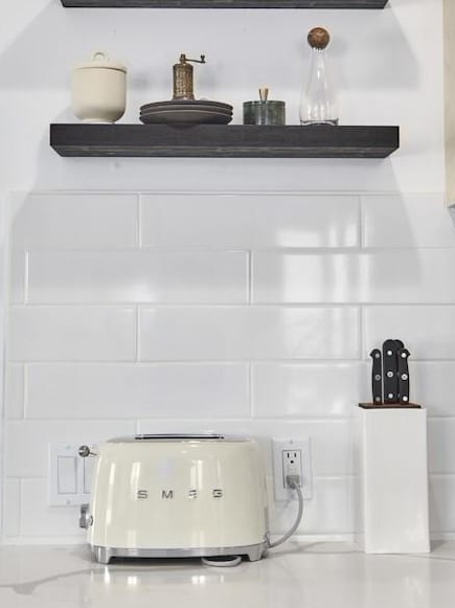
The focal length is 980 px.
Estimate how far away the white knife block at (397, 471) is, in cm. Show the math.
Edges: (392, 406), (395, 555)
Real span ~ 25.6 cm
Span in the image = sqrt((395 - 392)**2 + (555 - 406)**2) = 149 px
Depth = focal length * real span / span in the image = 980 * 25.6 / 149 = 168.4 cm
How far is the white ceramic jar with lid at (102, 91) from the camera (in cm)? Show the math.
Edges: (98, 52), (98, 123)
Real span ~ 13.0 cm
Span in the image = 123 - 52 = 71 px
Depth = focal length * real span / span in the image = 980 * 13.0 / 71 = 179.4 cm
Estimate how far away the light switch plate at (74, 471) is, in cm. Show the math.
Edges: (71, 445), (71, 505)
Real span ~ 11.1 cm
Span in the image = 505 - 445 = 60 px
Depth = focal length * real span / span in the image = 980 * 11.1 / 60 = 181.3 cm
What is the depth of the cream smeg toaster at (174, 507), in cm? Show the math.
Edges: (81, 509), (268, 508)
Real span ~ 30.7 cm
Span in the image = sqrt((268 - 81)**2 + (509 - 508)**2) = 187 px
Depth = focal length * real span / span in the image = 980 * 30.7 / 187 = 160.9 cm
